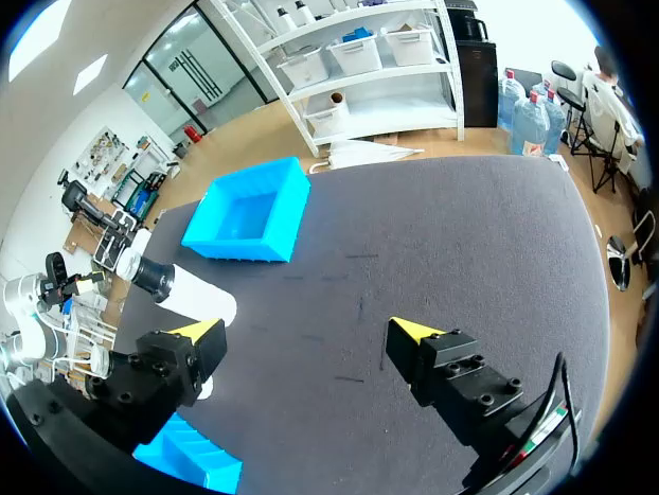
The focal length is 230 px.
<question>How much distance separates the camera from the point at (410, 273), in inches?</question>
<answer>It's about 10.6 inches away.</answer>
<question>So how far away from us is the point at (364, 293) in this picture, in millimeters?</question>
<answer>Estimated at 280 millimeters.</answer>
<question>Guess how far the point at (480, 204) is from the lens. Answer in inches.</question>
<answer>Around 10.7 inches.</answer>
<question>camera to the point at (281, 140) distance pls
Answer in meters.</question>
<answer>2.143 meters or so.</answer>
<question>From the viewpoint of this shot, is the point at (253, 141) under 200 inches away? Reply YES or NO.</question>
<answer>YES</answer>
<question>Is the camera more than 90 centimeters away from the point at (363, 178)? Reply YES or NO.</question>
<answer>NO</answer>
